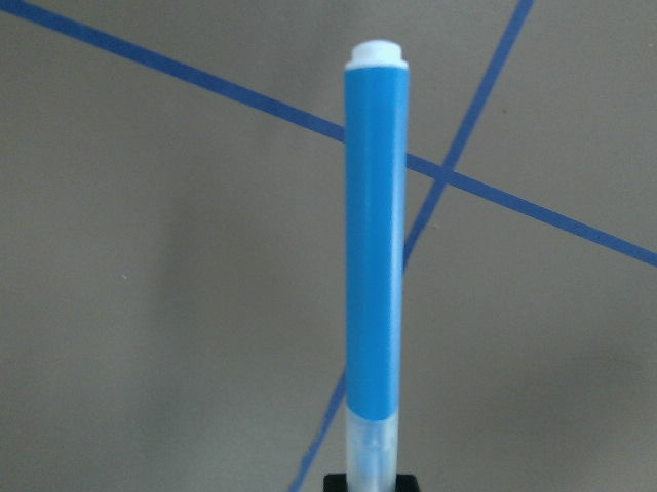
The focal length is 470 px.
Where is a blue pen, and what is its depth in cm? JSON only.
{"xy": [377, 71], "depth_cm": 11.0}
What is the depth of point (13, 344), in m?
0.339
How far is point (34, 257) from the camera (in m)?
0.325
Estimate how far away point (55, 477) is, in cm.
37.5
